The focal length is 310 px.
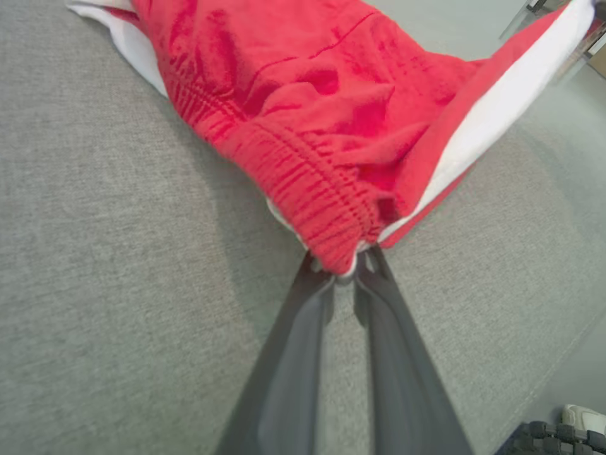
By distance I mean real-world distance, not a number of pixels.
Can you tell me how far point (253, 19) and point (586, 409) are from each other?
79.7 cm

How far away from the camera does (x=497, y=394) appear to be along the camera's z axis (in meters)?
0.153

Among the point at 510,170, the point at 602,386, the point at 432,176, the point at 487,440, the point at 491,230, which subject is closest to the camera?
the point at 432,176

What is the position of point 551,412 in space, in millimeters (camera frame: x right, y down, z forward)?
(464, 349, 523)

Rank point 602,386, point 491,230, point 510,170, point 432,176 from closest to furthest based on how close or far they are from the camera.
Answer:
1. point 432,176
2. point 491,230
3. point 510,170
4. point 602,386

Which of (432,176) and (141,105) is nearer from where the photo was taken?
(432,176)

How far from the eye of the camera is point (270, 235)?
0.140 meters

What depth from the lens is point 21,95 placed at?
0.449ft

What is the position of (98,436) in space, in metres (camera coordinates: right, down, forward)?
(-0.061, 0.062, 0.096)

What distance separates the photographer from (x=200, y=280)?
0.403 ft

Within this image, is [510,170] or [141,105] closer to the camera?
[141,105]

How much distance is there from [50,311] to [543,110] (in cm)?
49.7

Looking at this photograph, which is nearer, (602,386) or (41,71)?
(41,71)

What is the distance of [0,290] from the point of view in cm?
10.3

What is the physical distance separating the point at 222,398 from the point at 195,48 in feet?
0.471

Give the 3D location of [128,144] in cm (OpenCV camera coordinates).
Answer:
(-7.6, -3.7, 14.0)

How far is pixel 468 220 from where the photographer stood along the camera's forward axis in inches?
7.54

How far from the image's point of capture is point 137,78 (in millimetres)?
161

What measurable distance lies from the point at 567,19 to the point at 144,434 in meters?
0.300

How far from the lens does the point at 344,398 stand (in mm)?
124

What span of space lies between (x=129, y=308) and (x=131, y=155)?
2.59 inches

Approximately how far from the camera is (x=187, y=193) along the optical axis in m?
0.138

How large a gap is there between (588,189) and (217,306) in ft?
1.248
